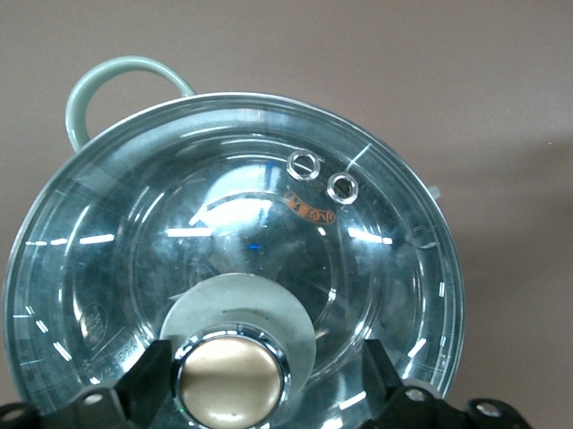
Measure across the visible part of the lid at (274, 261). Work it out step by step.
Physical span ≈ 23.1 cm
Opposite edges: (15, 243), (459, 275)
Span in pixels = √((459 − 15)² + (275 − 243)²) = 445 px
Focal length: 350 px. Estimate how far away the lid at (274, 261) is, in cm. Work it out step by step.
Distance from the camera = focal length × physical span / span in pixels = 350 × 23.1 / 445 = 18.2 cm
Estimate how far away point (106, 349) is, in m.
0.207
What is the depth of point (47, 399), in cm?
19.1
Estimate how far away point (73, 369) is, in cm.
19.8
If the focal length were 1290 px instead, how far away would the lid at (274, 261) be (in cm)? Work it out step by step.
Distance from the camera = focal length × physical span / span in pixels = 1290 × 23.1 / 445 = 67.0 cm
